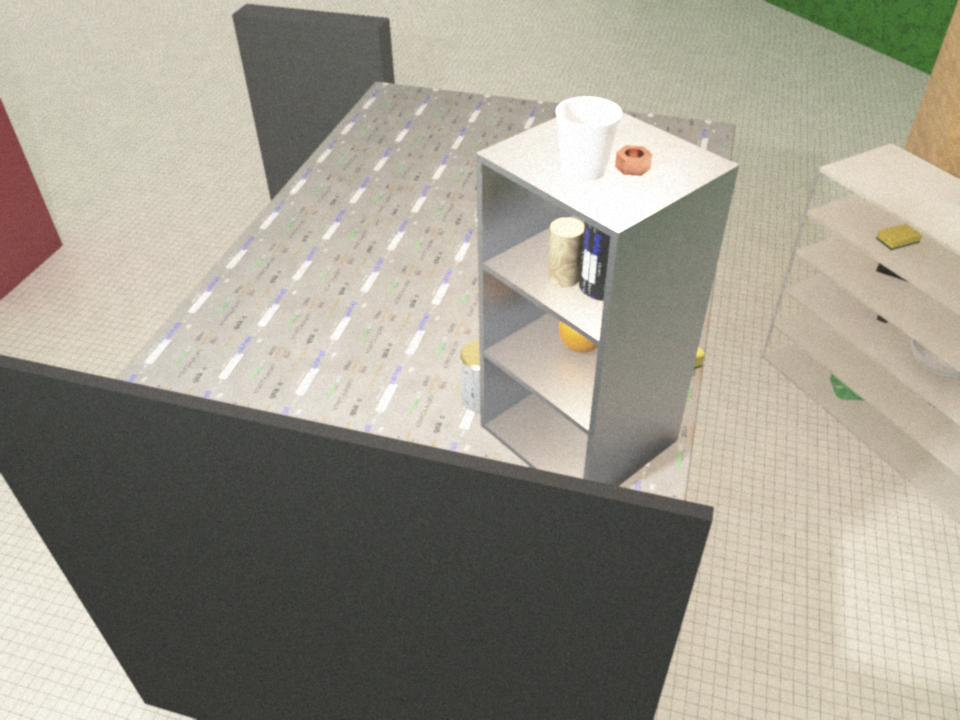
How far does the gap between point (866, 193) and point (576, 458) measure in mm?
1231

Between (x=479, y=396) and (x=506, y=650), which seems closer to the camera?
(x=506, y=650)

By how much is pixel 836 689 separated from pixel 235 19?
2.529 meters

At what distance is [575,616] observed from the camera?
1.099 meters

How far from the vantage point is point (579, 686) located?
1.222m

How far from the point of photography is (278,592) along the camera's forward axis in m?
1.293

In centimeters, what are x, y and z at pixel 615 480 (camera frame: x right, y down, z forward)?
(21.0, 18.7, 129.1)

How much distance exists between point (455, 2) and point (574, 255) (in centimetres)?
432.1

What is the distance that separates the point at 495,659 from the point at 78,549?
0.724 m

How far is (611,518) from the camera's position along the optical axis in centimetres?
94.2

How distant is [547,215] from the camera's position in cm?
121.4

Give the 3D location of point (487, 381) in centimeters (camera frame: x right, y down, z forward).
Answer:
(1.2, 3.4, 133.5)

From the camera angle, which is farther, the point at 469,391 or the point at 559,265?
the point at 469,391

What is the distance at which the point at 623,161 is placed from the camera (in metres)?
1.009

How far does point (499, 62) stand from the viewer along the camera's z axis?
4290 mm

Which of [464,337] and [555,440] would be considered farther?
[464,337]

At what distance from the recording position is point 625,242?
94.8 cm
